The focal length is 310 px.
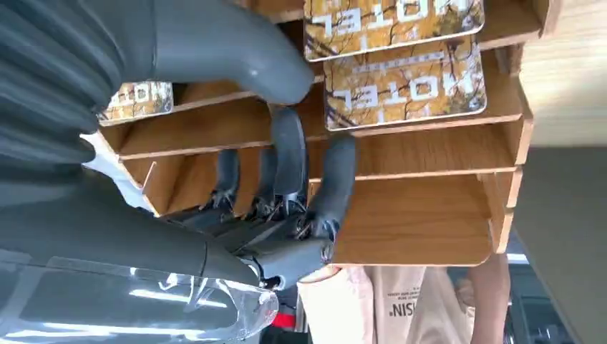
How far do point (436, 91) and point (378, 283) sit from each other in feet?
1.74

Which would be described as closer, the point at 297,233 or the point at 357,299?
the point at 297,233

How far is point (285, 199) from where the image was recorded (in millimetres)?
136

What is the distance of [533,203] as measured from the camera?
0.25 metres

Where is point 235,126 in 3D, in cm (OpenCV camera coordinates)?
(-3.5, -2.4, 15.6)

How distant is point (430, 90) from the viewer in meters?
0.11

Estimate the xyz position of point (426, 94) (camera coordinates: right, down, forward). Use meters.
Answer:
(0.045, -0.029, 0.114)

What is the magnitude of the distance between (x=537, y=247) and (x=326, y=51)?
0.21m

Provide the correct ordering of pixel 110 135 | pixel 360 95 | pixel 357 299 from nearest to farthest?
1. pixel 360 95
2. pixel 110 135
3. pixel 357 299

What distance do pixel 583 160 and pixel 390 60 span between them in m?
0.28

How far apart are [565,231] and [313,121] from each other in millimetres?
208

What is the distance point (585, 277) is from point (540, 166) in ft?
0.44

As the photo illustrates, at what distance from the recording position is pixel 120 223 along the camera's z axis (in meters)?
0.07

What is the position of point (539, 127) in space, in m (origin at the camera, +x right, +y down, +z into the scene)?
(0.223, -0.045, 0.290)

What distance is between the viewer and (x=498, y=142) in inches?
5.57

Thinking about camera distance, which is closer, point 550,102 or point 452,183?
point 452,183

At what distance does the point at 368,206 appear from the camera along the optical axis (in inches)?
7.89

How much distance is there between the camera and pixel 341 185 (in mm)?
134

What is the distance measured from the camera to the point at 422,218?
18.7 cm

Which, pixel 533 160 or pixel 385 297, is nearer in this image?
pixel 533 160

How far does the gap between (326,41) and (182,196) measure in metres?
0.15

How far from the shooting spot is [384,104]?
0.387ft

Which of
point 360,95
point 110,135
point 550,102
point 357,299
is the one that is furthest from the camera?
point 357,299
